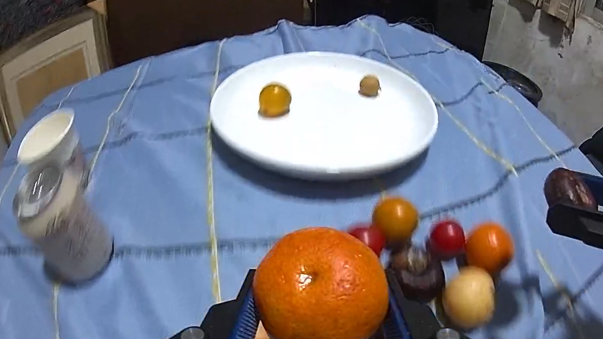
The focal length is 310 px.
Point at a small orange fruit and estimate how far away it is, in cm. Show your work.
Pixel: (275, 99)
Endpoints: (258, 100), (290, 101)
Size in pixels = sqrt((290 - 258)^2 + (101 - 100)^2) = 32 px
True size ≈ 3.6 cm
Depth = focal length * true size / size in pixels = 310 * 3.6 / 32 = 34.9 cm
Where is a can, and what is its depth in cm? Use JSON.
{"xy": [62, 224], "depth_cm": 16.2}
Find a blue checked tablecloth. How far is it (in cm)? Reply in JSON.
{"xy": [163, 193], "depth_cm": 27.0}
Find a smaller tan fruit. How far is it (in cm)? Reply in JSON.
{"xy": [369, 86], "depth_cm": 37.5}
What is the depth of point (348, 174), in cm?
26.4
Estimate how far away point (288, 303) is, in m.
0.088
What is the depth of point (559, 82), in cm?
109.6
